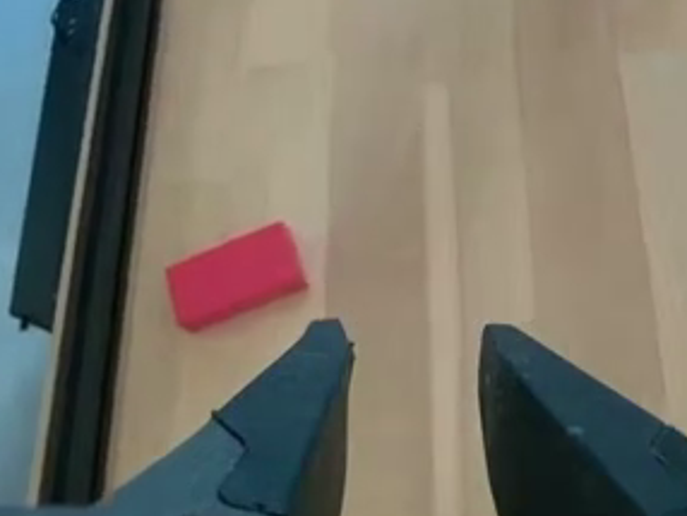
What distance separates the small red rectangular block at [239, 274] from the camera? 356mm
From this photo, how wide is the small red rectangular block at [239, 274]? 32mm
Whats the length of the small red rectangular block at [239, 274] 61mm
